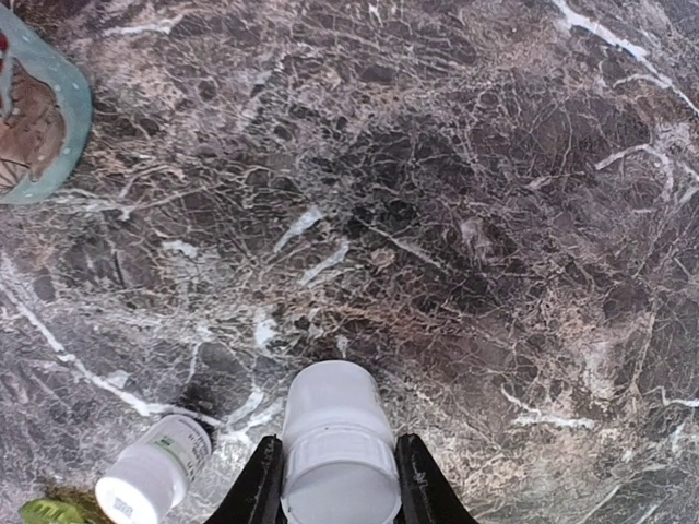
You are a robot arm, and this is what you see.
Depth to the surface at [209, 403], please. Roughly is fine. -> 14 cm
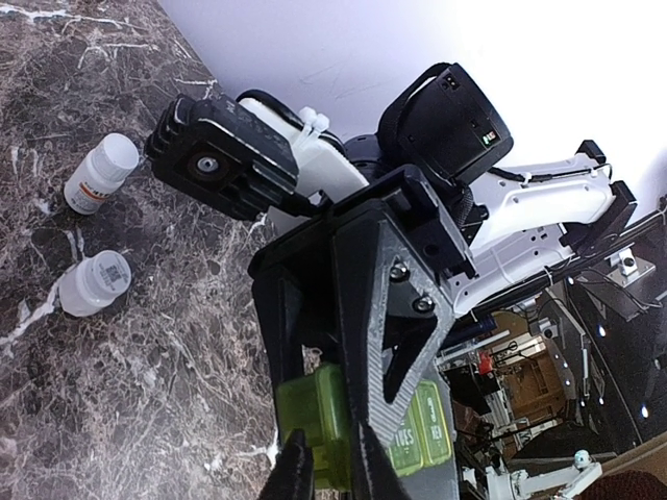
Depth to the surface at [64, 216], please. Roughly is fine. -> 20 cm
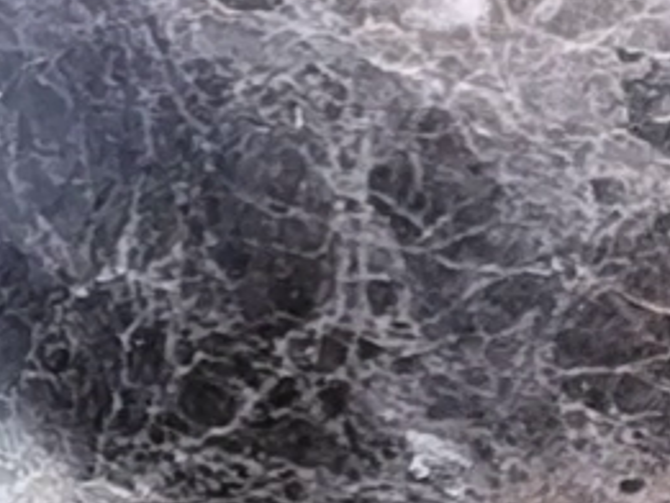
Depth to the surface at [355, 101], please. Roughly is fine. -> 10 cm
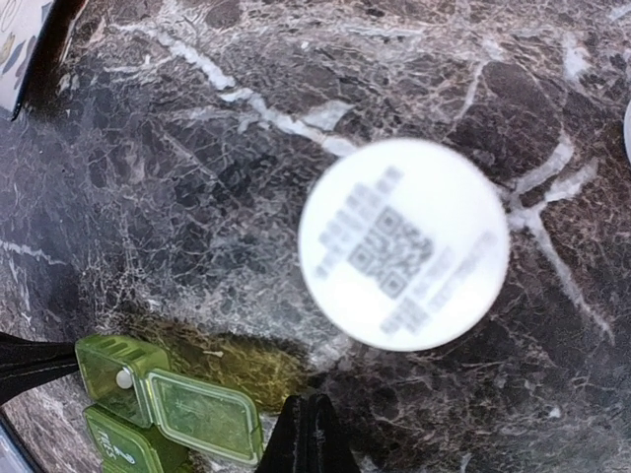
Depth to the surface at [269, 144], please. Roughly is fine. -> 10 cm
